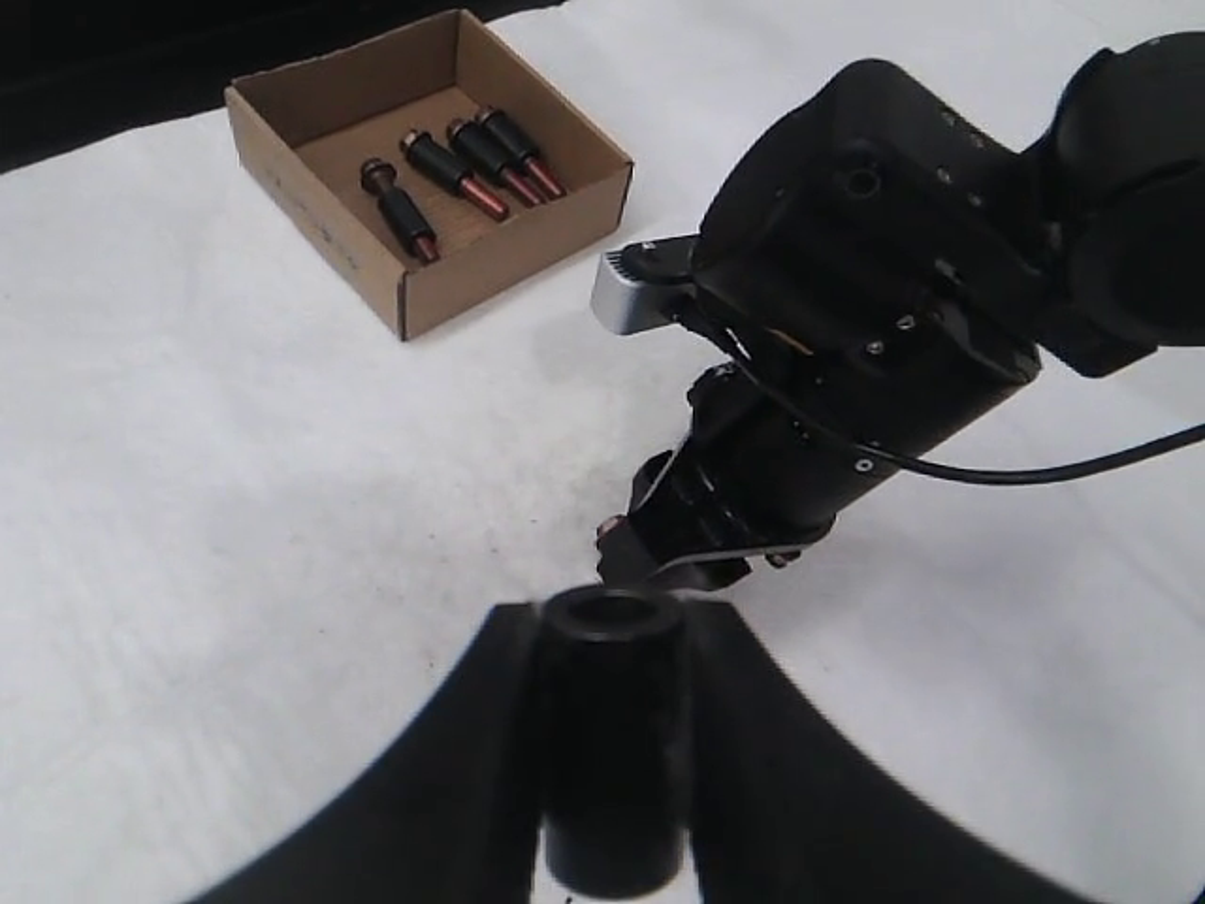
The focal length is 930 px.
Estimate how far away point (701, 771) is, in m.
0.10
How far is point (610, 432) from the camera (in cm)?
44.7
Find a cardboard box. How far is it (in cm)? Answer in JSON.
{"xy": [307, 121], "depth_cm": 51.9}
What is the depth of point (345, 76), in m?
0.52
